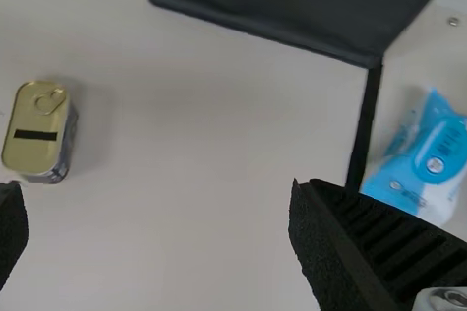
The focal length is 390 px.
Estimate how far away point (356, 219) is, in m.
0.094
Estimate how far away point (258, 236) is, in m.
0.410
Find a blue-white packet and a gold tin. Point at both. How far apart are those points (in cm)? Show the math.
Blue-white packet: pixel (438, 145), depth ≈ 38.8 cm
Gold tin: pixel (41, 127), depth ≈ 38.6 cm
Offset in the image plane ≈ 40.2 cm
Depth offset = 38.8 - 38.6 = 0.2 cm
Total distance = sqrt(offset in the image plane^2 + depth offset^2) = sqrt(40.2^2 + 0.2^2) = 40.2 cm
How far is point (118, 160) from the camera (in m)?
0.429
